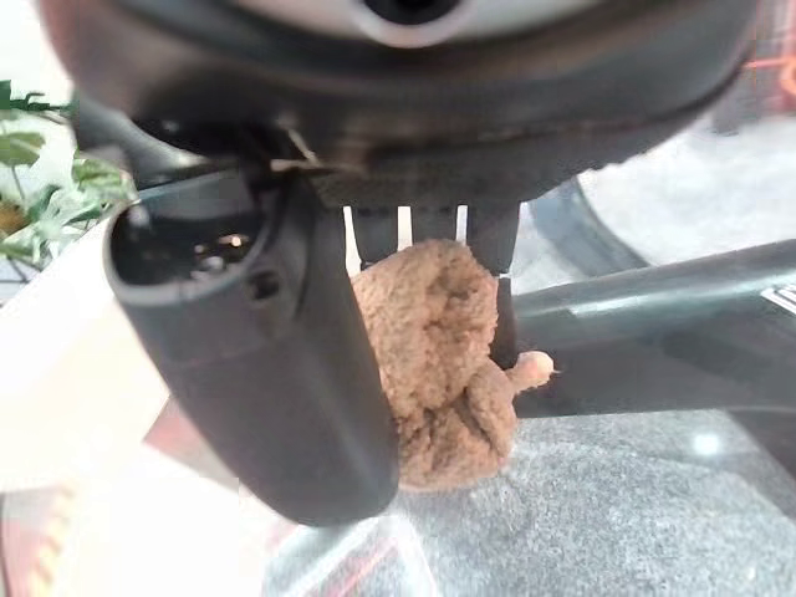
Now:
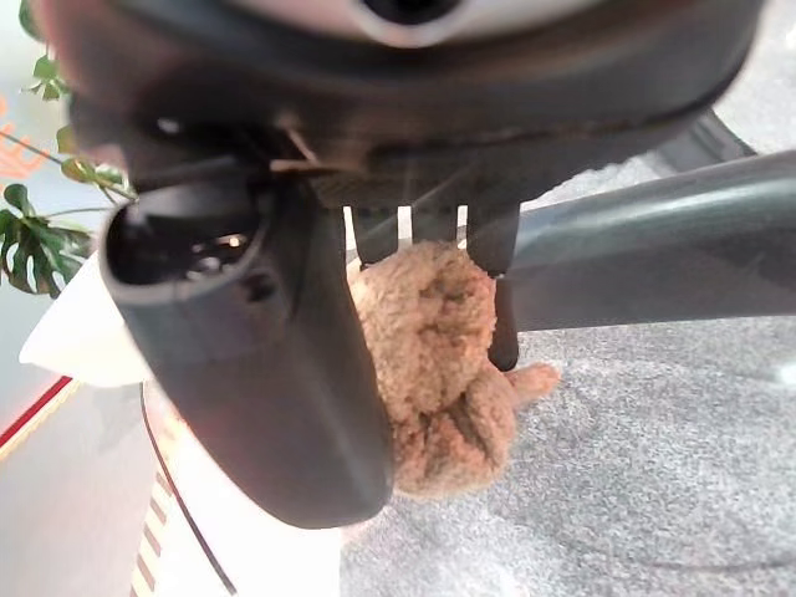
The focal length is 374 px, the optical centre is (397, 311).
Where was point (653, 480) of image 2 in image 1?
[585, 572]
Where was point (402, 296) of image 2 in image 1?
moved
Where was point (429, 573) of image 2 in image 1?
out of view
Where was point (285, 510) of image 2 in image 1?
on the gripper
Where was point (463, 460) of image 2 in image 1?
moved
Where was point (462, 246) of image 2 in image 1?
moved
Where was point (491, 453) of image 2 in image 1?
moved
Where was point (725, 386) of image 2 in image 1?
[640, 467]
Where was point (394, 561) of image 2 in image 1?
out of view
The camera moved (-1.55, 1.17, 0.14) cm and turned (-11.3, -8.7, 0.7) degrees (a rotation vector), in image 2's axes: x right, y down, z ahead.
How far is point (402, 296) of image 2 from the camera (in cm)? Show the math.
Same point in image 1: it moved, so can't triangulate
Estimated depth ≈ 9.1 cm
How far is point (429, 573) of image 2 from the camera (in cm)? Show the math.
Same point in image 1: out of view, so can't triangulate
Estimated depth ≈ 47.8 cm
